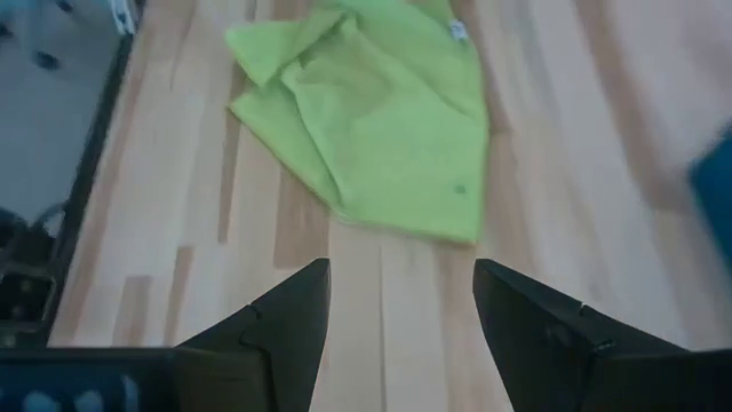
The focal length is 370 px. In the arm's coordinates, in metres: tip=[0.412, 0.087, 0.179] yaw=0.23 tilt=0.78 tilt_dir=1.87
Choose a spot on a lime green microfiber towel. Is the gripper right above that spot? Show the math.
Lime green microfiber towel: pixel (361, 107)
Going straight down, the gripper lands at: (399, 333)
Error right in the image ≈ -0.029 m
Error up in the image ≈ 0.211 m
Image right, in the arm's axes = (cos(yaw), sin(yaw)) = (cos(0.23), sin(0.23)) = (0.974, 0.228)
Image up, in the arm's axes = (-sin(yaw), cos(yaw)) = (-0.228, 0.974)
Move = error right × image right + error up × image up = -0.029 × (0.974, 0.228) + 0.211 × (-0.228, 0.974) = (-0.076, 0.199) m
Target = tip + move = (0.412, 0.087) + (-0.076, 0.199) = (0.336, 0.286) m
Distance to move = √((-0.076)² + 0.199²) = 0.213 m
Lined up (within 0.02 m)? 0.213 ≥ 0.02, so no
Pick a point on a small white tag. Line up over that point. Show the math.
Small white tag: pixel (459, 30)
Going straight down, the gripper lands at: (399, 333)
Error right in the image ≈ 0.073 m
Error up in the image ≈ 0.299 m
Image right, in the arm's axes = (cos(yaw), sin(yaw)) = (cos(0.23), sin(0.23)) = (0.974, 0.228)
Image up, in the arm's axes = (-sin(yaw), cos(yaw)) = (-0.228, 0.974)
Move = error right × image right + error up × image up = 0.073 × (0.974, 0.228) + 0.299 × (-0.228, 0.974) = (0.003, 0.308) m
Target = tip + move = (0.412, 0.087) + (0.003, 0.308) = (0.415, 0.395) m
Distance to move = √(0.003² + 0.308²) = 0.308 m
Already lined up (within 0.02 m)? 0.308 ≥ 0.02, so no
